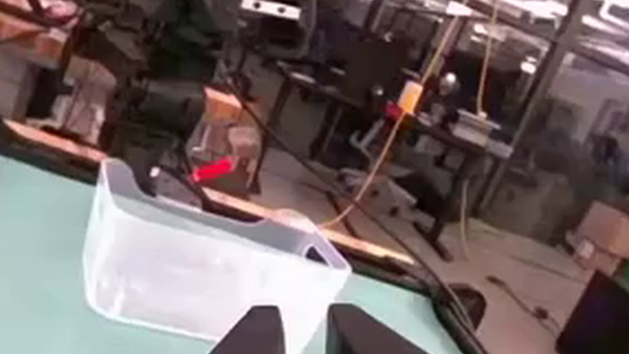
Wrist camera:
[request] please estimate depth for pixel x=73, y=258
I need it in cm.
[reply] It's about 55.5 centimetres away.
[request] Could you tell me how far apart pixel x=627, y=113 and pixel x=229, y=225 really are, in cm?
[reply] 498.7 centimetres
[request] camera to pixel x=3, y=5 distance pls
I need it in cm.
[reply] Estimated at 178.3 centimetres.
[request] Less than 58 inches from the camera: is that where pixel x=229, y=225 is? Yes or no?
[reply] Yes
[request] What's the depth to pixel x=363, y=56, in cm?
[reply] 420.8 centimetres.
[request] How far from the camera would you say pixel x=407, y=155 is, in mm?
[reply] Pixel x=407, y=155 sits about 4607 millimetres away.
